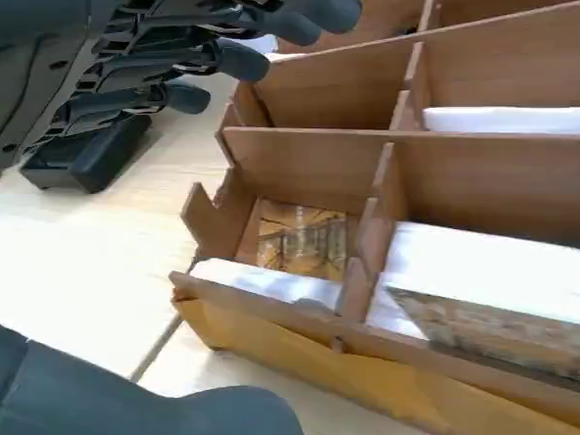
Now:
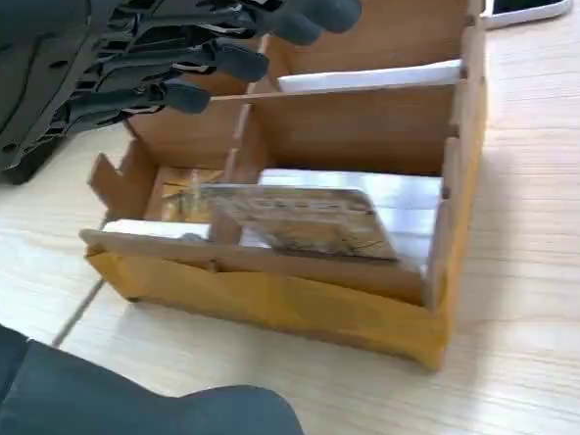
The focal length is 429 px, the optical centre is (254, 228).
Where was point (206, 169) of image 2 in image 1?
[314, 207]
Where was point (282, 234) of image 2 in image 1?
[468, 339]
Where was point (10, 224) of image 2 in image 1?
[83, 236]
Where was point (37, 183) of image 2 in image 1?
[113, 194]
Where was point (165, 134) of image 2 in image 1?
[271, 165]
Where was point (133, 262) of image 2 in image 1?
[229, 315]
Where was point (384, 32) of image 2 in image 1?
[579, 59]
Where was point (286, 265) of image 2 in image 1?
[450, 366]
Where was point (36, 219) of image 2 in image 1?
[110, 234]
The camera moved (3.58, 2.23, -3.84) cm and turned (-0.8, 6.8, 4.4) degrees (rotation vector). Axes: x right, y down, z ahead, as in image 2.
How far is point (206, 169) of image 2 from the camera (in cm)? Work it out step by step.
Same point in image 1: (314, 207)
Lens distortion: small
With the camera's turn undone = (314, 207) rotated by (0.8, -6.8, -4.4) degrees = (261, 199)
Parallax in x = 261 - 206 = 55 px
Pixels from centre = 261 - 254 = 7 px
Depth = (focal length * move right - pixels from centre * move ahead) / parallax = (429 * 3.58 - 7 * (-3.84)) / 55 = (1535.82 - (-26.88)) / 55 = 1562.7 / 55 = 28.4 cm
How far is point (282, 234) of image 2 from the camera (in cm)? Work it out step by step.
Same point in image 1: (468, 339)
Lens distortion: small
With the camera's turn undone = (468, 339) rotated by (0.8, -6.8, -4.4) degrees = (414, 313)
Parallax in x = 414 - 282 = 132 px
Pixels from centre = 414 - 254 = 160 px
Depth = (focal length * move right - pixels from centre * move ahead) / parallax = (429 * 3.58 - 160 * (-3.84)) / 132 = (1535.82 - (-614.4)) / 132 = 2150.22 / 132 = 16.3 cm
